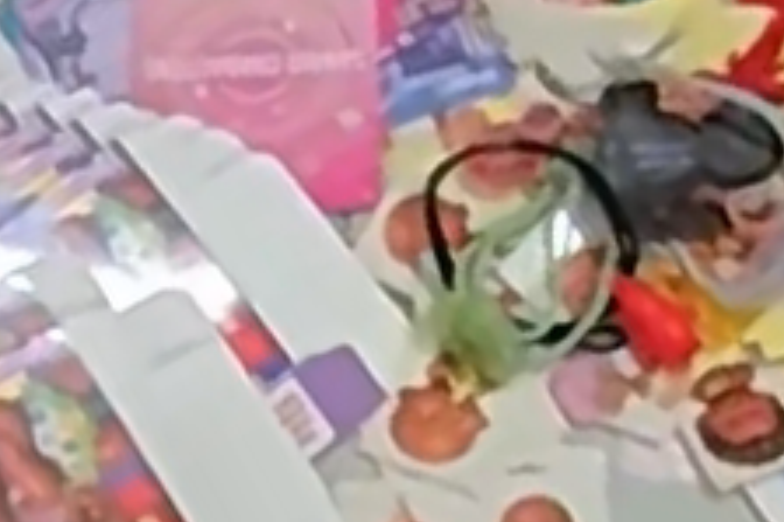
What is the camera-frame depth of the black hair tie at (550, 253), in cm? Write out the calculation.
Edge pixels: (428, 244), (640, 244)
Physical size parallel to the image plane: about 5.0 cm
Size in pixels = 640 - 428 = 212 px
Focal length: about 2000 px
Distance = focal length * physical size / size in pixels = 2000 * 5.0 / 212 = 47.2 cm
